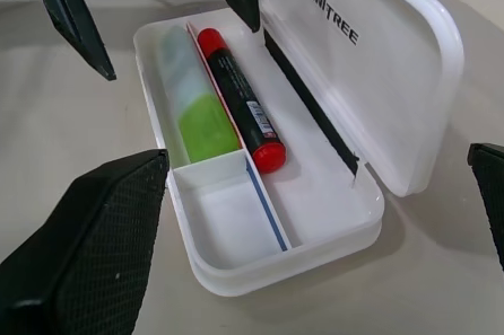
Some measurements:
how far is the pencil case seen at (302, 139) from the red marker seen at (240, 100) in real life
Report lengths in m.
0.039 meters.
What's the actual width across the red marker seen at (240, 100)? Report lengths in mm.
16 millimeters.
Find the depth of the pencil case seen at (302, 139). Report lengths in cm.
23.7 centimeters.
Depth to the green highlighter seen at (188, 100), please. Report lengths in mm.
234 millimeters.
